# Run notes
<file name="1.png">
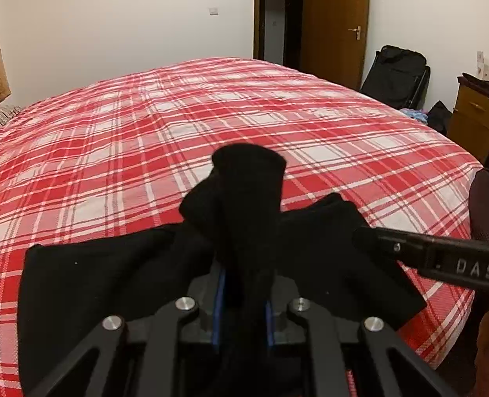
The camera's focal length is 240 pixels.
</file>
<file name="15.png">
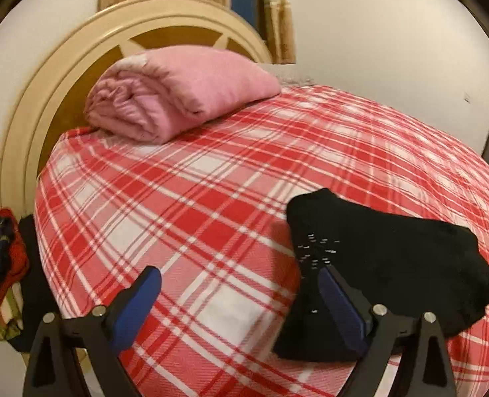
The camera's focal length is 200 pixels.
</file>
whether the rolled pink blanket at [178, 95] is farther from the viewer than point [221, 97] Nope.
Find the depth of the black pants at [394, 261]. 14.4 centimeters.
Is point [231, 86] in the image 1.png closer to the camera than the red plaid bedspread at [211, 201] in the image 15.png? Nope.
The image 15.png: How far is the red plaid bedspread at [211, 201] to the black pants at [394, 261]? 22.0 centimeters.
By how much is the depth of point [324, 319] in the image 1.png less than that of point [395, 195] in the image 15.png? 20.3 centimeters.
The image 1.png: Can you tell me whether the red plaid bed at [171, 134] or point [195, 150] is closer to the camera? Point [195, 150].
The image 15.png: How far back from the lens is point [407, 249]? 15.1 centimeters.
